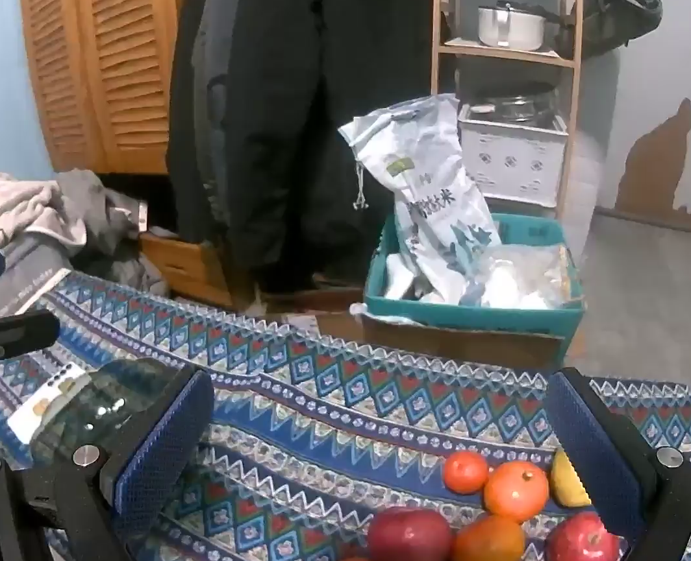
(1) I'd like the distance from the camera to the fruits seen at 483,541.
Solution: 265 mm.
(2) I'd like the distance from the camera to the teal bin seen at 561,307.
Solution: 555 mm.
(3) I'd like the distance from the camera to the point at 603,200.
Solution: 1420 mm.
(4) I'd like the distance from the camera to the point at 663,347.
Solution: 861 mm.
